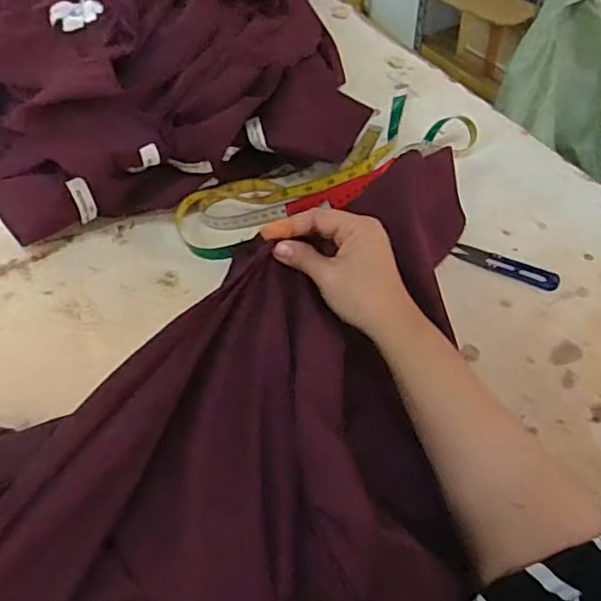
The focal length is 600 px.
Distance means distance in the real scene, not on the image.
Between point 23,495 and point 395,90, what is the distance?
630 mm

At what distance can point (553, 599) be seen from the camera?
319mm

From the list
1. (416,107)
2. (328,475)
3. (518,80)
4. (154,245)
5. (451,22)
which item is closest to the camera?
(328,475)

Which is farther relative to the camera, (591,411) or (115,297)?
(115,297)

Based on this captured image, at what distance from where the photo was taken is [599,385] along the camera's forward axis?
471mm

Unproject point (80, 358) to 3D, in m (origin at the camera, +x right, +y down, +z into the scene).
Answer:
(-0.185, 0.049, 0.530)

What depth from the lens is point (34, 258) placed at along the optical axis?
59.8 centimetres

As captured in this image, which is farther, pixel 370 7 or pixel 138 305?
pixel 370 7

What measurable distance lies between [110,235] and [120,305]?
3.72 inches

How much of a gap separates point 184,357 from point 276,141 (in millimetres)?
307

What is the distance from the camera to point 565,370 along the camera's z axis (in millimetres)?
485

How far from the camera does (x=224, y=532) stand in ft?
1.127

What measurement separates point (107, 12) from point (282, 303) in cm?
42.2

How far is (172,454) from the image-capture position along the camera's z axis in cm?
36.2

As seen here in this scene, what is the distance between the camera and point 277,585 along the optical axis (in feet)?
1.090

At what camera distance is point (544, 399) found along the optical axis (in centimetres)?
46.7

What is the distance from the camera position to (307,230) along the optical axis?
1.398 feet

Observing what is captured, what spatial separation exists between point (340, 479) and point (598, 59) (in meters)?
0.908

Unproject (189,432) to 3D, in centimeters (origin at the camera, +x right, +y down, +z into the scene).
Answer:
(-6.5, 7.9, 36.5)

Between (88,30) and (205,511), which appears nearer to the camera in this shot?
(205,511)

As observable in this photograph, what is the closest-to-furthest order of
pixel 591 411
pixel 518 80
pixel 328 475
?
pixel 328 475 → pixel 591 411 → pixel 518 80

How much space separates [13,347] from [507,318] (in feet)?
1.411

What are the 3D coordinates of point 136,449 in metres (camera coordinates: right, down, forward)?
(-0.093, 0.086, 0.358)
